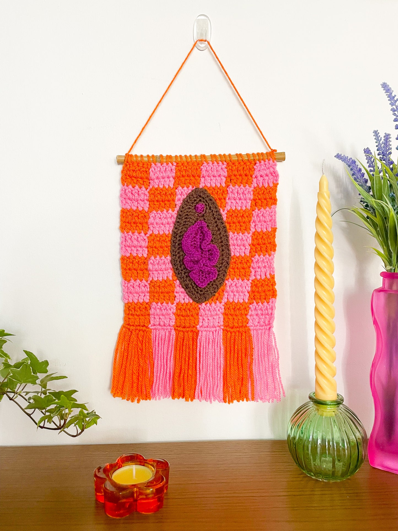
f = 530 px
Q: What's the minimum gripper opening that fits around the green glass candle holder @ (327, 439)?
A: 81 millimeters.
Q: What's the actual width across the flower-shaped candle holder @ (133, 490)?
A: 74 millimeters.
Q: the yellow wax candle @ (324, 296), width
A: 21 millimeters.
